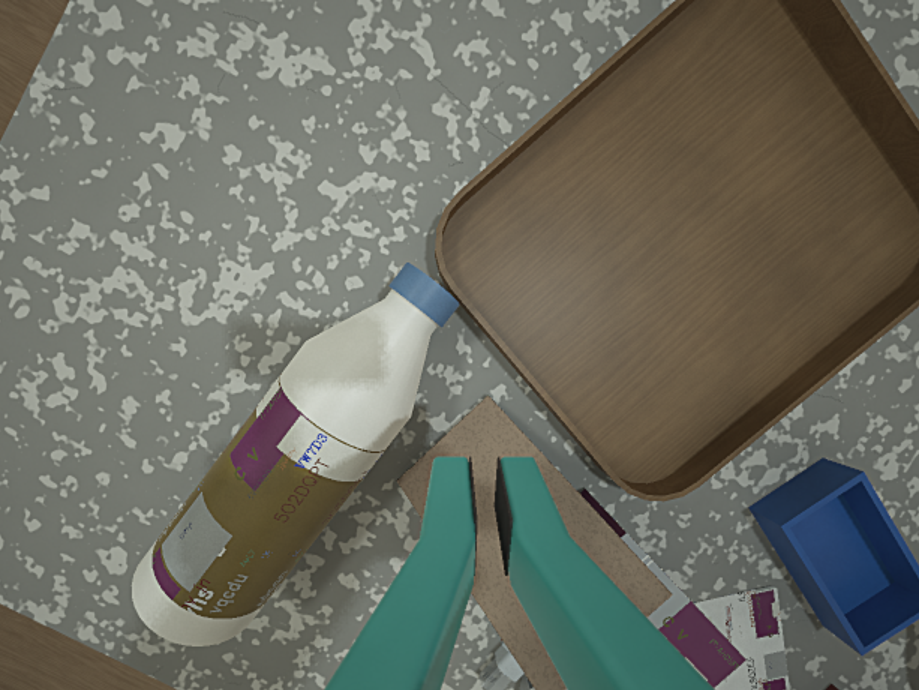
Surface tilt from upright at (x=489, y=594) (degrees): 58°
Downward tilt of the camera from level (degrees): 85°
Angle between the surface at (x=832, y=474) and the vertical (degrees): 0°
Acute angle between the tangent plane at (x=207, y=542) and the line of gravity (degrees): 77°
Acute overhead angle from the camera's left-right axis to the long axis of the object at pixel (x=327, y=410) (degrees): 52°
